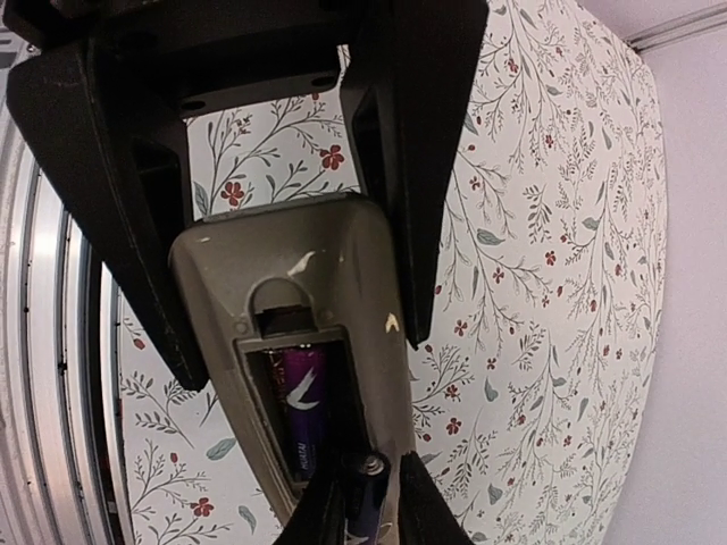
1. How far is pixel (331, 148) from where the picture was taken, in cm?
27.7
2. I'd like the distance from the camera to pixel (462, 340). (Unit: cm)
32.9
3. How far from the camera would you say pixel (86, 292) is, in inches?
8.3
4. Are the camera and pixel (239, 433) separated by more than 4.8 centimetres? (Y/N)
Y
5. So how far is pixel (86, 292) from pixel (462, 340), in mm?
299
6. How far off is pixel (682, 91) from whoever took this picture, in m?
0.466
